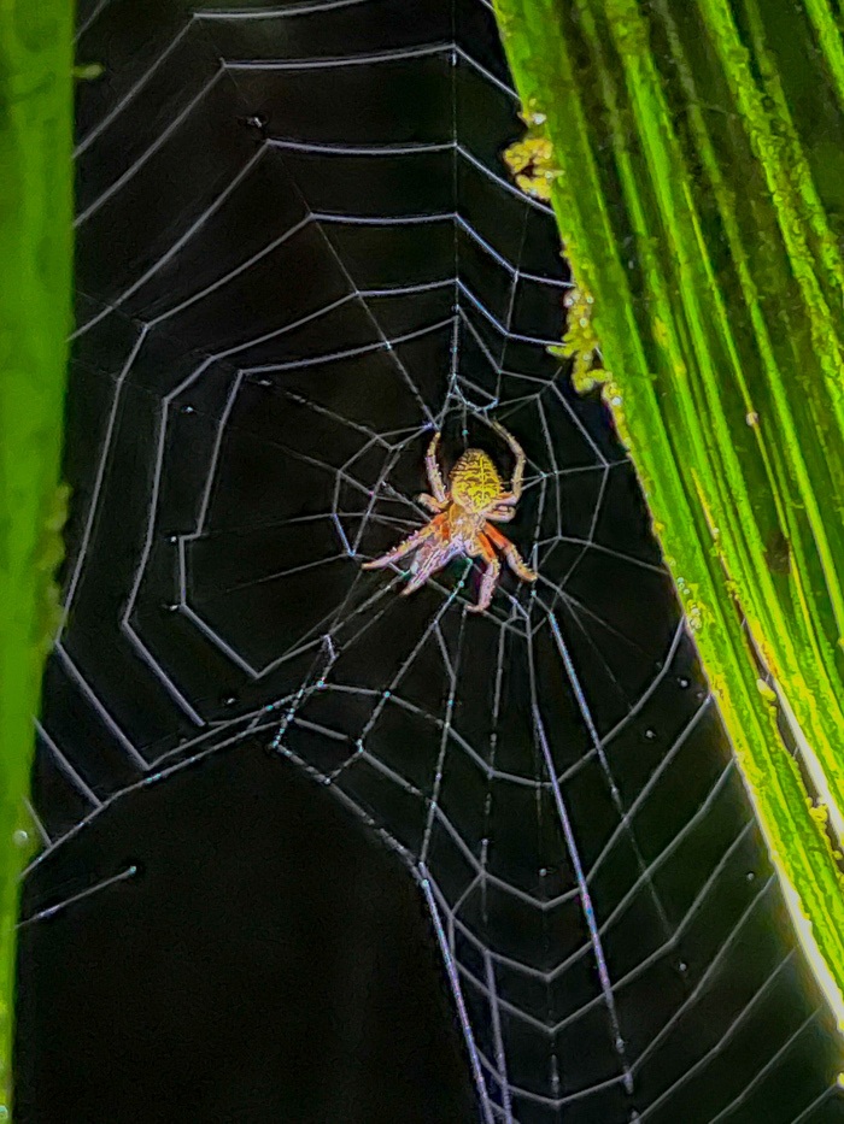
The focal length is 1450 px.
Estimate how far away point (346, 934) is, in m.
0.126
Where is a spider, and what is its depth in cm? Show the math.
Location: (464, 521)
Opposite edges: (404, 595), (505, 431)
Apparent size = sqrt((505 - 404)^2 + (595 - 431)^2) = 193 px
Real size: about 1.9 cm
Depth = focal length * real size / apparent size = 1450 * 1.9 / 193 = 14.3 cm
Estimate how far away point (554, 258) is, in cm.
13.5
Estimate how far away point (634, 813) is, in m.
0.142
